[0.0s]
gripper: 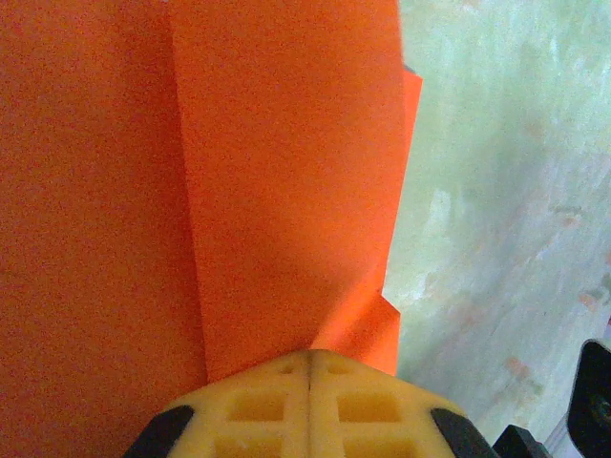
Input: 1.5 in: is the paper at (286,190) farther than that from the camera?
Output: yes
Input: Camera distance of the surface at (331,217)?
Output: around 3.3 in
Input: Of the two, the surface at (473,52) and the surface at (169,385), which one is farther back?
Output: the surface at (473,52)
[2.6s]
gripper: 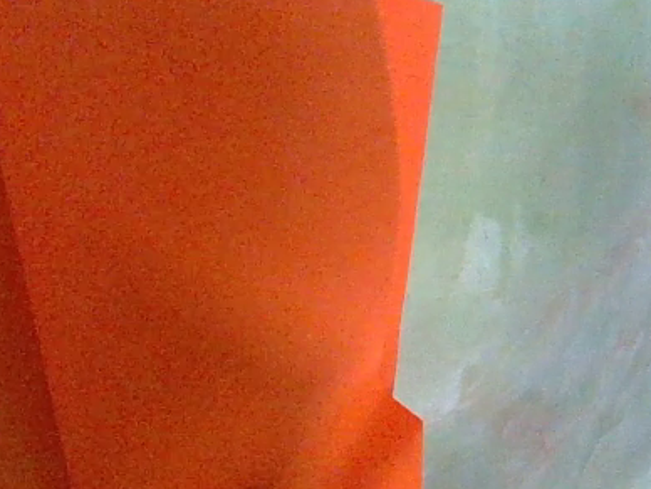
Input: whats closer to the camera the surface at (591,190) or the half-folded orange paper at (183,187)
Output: the half-folded orange paper at (183,187)
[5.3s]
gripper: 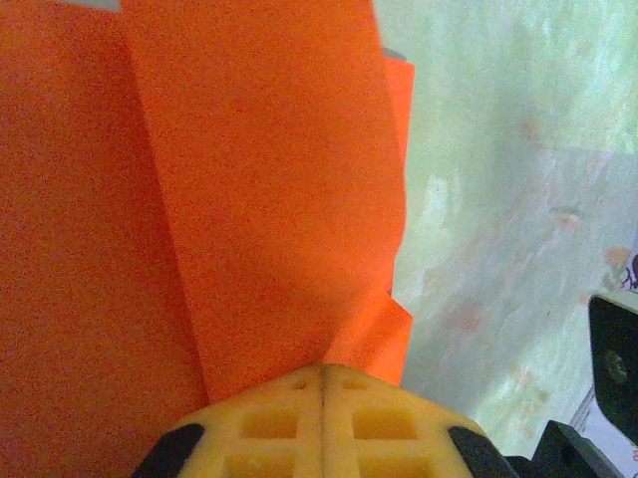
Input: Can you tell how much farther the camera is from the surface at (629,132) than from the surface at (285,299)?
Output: around 8.9 in
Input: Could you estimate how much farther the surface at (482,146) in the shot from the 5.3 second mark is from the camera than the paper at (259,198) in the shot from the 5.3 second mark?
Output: around 2.5 in
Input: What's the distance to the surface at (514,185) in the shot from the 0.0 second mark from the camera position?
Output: around 6.1 in
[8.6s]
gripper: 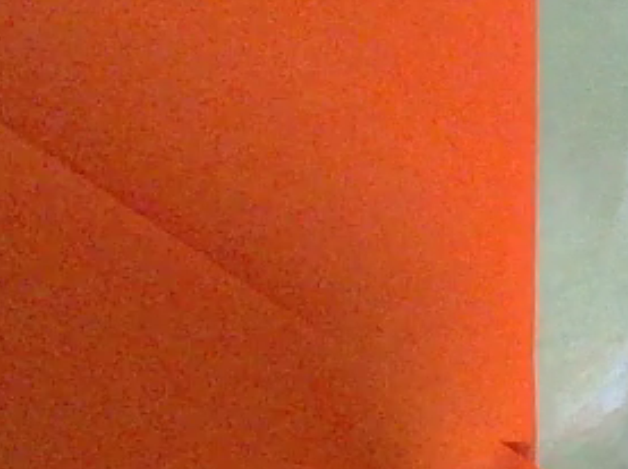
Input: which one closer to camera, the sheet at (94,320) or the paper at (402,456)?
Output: the sheet
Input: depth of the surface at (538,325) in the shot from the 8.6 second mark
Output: around 3.7 in
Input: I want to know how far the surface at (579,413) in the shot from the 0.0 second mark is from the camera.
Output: around 4.9 in
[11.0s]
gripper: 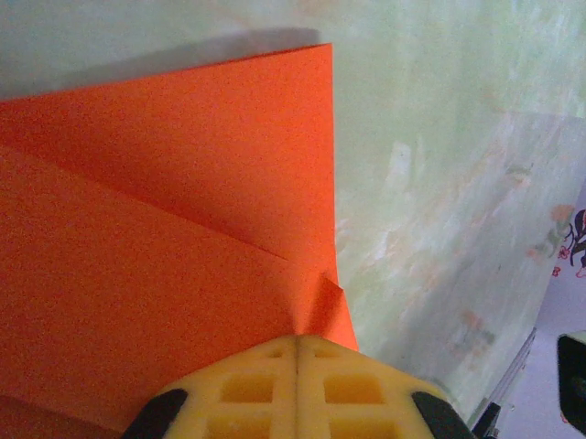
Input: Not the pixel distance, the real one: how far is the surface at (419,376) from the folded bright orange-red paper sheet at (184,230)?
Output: around 6.7 in
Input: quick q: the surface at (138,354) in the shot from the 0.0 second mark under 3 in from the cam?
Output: yes
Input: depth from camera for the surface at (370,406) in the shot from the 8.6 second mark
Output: around 3.0 in
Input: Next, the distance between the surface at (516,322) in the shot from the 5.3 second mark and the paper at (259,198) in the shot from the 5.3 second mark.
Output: around 7.4 in
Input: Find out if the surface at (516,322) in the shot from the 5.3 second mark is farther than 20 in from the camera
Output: no
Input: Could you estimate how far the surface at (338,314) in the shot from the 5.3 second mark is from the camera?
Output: around 3.5 in
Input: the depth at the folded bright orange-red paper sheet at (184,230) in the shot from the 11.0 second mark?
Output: around 2.4 in
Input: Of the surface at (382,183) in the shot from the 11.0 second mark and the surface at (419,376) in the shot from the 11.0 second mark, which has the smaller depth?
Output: the surface at (382,183) in the shot from the 11.0 second mark
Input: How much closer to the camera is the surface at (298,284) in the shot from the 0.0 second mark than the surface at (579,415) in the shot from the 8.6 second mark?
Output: 0.8 in
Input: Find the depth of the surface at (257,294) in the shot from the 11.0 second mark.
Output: around 3.0 in
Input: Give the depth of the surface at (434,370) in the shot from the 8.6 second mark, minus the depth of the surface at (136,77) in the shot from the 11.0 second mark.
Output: 1.3 in
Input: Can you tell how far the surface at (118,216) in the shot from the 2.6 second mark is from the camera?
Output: around 2.4 in
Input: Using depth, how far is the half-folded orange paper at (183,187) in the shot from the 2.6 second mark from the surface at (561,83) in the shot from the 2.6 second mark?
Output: around 3.6 in
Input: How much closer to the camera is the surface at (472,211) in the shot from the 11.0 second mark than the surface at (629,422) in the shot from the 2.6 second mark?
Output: 1.7 in
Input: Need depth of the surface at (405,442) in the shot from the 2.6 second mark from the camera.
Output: around 4.1 in
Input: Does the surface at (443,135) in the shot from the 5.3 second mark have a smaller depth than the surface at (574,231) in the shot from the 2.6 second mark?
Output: yes
